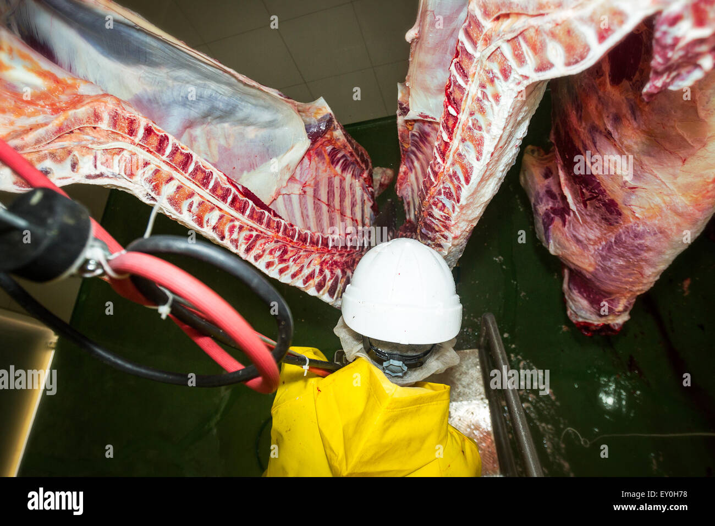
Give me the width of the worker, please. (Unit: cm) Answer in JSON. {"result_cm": 52}
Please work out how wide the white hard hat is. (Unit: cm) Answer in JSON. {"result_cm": 23}
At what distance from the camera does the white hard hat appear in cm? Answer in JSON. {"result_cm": 100}
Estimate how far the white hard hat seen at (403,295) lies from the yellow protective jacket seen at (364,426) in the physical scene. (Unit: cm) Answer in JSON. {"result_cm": 28}
